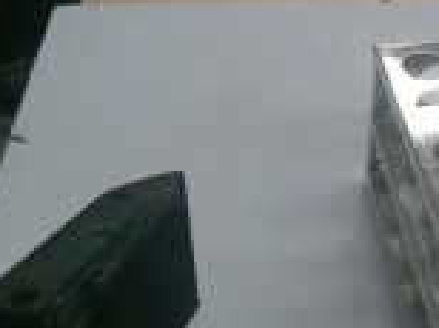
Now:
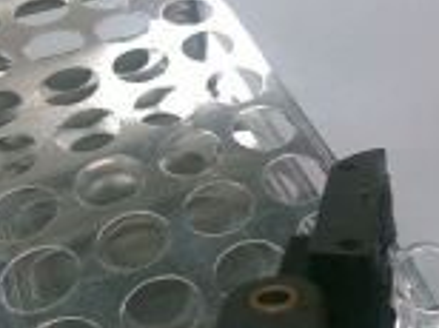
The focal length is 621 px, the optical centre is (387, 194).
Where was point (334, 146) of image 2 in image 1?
out of view
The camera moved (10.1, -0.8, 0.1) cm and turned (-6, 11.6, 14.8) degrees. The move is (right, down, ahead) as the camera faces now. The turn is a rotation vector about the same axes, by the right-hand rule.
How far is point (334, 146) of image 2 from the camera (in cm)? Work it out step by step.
In image 1: out of view, so can't triangulate
Depth by eye ≈ 29.1 cm
